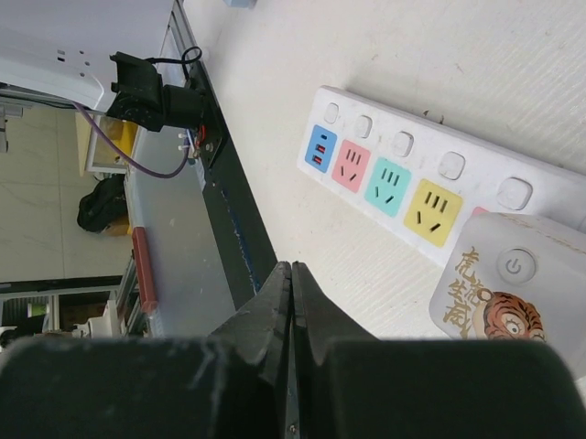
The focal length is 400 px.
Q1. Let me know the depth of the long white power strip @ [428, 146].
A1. ~24.7 cm

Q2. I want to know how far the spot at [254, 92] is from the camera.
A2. ~49.8 cm

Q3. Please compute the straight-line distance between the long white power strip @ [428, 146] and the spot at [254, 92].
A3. ~30.7 cm

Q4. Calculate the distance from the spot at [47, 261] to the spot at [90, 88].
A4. ~241.0 cm

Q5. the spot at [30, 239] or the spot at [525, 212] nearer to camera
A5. the spot at [525, 212]

